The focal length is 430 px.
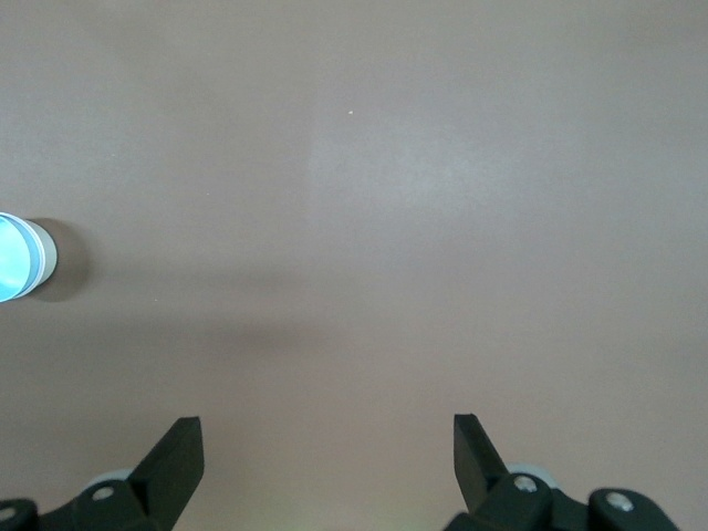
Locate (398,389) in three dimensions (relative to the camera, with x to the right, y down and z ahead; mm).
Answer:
(65, 191, 666)

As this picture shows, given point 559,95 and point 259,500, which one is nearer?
point 559,95

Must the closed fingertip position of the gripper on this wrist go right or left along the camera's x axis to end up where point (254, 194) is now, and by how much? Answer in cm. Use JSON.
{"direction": "left", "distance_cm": 13.7}

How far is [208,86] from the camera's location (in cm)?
59.9

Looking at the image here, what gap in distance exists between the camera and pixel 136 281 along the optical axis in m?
0.636

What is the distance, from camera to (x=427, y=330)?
653 millimetres

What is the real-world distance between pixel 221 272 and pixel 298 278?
0.373 ft

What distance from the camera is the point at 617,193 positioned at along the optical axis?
0.629 m

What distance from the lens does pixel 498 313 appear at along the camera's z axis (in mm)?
651

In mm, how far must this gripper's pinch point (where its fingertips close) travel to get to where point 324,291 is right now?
480

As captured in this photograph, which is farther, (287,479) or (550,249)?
(287,479)

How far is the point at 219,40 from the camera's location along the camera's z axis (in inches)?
23.24

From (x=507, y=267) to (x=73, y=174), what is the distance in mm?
649

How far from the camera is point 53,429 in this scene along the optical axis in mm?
666

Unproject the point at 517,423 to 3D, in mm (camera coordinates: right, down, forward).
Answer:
(255, 248, 677)

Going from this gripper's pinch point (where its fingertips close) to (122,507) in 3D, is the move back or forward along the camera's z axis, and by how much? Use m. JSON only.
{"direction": "back", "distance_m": 0.065}

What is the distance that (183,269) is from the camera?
63.5 cm

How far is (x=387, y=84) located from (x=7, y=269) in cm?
57.4

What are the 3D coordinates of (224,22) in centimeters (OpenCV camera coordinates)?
(-18.4, -33.8, 58.7)

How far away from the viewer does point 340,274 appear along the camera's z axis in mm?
639

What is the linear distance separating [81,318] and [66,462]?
0.789ft

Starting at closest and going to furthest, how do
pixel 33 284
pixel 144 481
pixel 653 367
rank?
1. pixel 144 481
2. pixel 33 284
3. pixel 653 367

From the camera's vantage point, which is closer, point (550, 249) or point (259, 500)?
point (550, 249)

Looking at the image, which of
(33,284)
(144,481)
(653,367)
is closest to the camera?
(144,481)

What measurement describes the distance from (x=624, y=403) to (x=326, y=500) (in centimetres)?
50.2

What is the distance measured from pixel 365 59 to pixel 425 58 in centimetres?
8.4

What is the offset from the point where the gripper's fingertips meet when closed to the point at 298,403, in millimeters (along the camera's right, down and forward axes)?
(-81, 153, 503)
